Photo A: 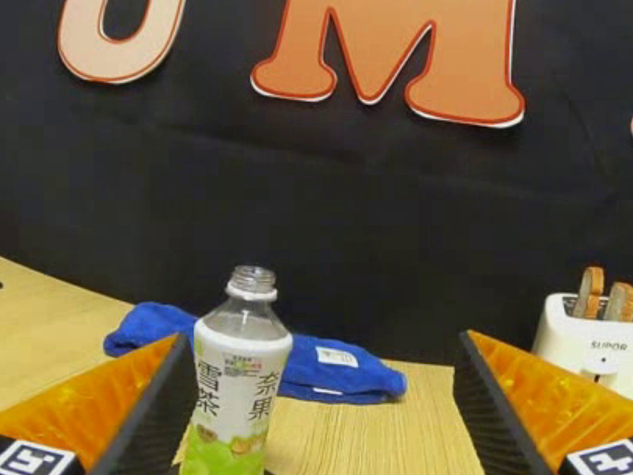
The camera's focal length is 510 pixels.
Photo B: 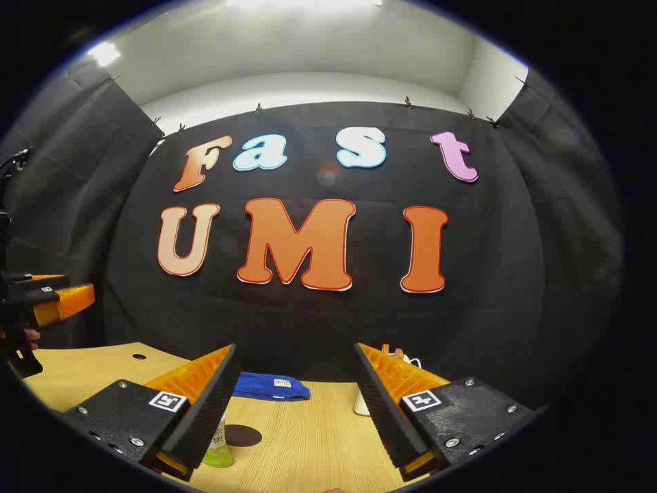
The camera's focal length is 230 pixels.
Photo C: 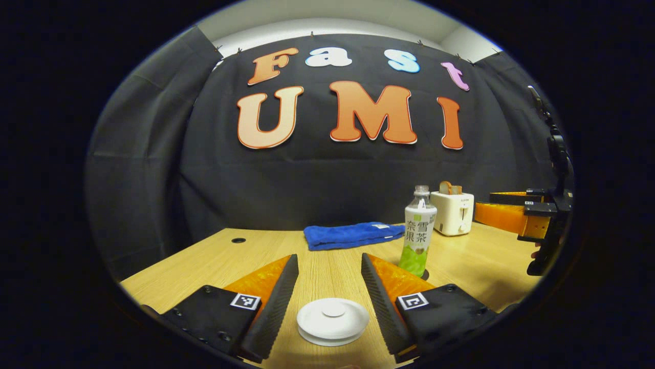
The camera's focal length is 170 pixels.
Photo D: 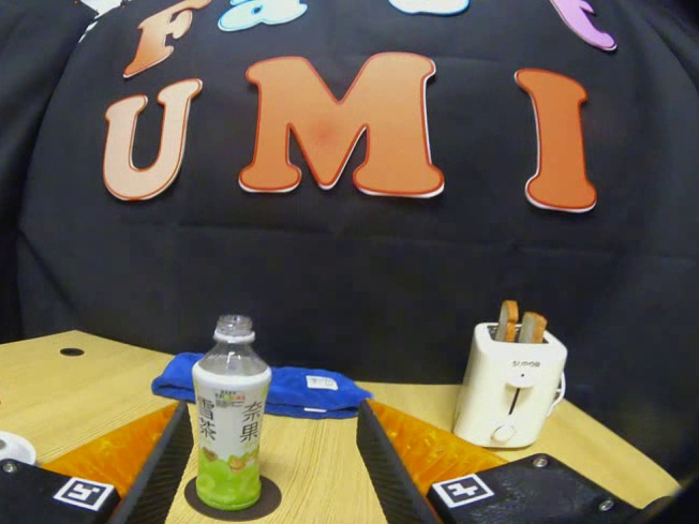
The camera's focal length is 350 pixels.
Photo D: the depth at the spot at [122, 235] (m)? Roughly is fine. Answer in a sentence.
The camera is separated from the spot at [122, 235] by 0.61 metres.

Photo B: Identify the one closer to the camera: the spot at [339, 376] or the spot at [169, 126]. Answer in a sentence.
Looking at the spot at [339, 376] and the spot at [169, 126], what sits nearer the lens is the spot at [339, 376].

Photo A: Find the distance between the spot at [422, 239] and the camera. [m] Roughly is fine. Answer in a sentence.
From where the picture was taken, the spot at [422, 239] is about 0.59 metres away.

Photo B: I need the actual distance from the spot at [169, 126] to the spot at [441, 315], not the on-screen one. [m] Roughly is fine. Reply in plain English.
Straight-line distance, the spot at [169, 126] to the spot at [441, 315]: 2.19 metres.

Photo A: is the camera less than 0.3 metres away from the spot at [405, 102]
No.

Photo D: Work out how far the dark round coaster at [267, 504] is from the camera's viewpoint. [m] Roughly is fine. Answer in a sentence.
The camera is separated from the dark round coaster at [267, 504] by 0.23 metres.

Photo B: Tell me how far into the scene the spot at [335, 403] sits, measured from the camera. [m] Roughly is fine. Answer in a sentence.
The camera is separated from the spot at [335, 403] by 0.44 metres.

